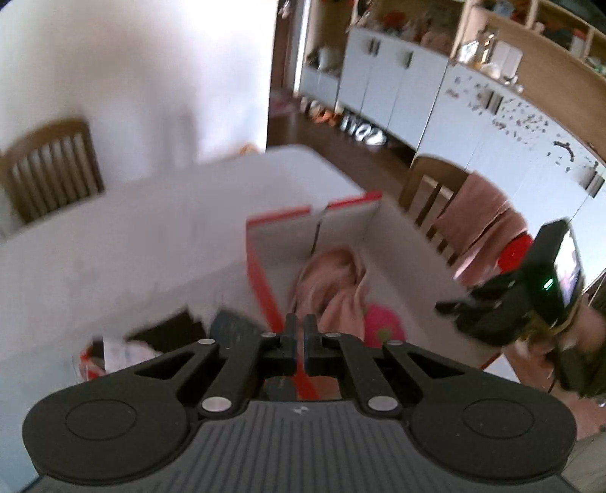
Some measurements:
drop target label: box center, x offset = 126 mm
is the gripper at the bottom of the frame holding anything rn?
No, it looks empty.

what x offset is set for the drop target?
126 mm

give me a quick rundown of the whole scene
A white table in a home has an open white box with red edges on it, with pink fabric inside and a few small items to its left. A person on the right is holding a second black device, and there are wooden chairs around the table. White cabinets, open shelves and shoes on the floor are in the background.

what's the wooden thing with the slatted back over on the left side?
It's a brown wooden chair.

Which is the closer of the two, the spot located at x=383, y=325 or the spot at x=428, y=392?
the spot at x=428, y=392

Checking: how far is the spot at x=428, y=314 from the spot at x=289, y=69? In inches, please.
approximately 124.7 inches

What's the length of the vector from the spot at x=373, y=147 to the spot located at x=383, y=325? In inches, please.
approximately 89.6 inches

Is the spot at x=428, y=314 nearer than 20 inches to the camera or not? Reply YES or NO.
YES

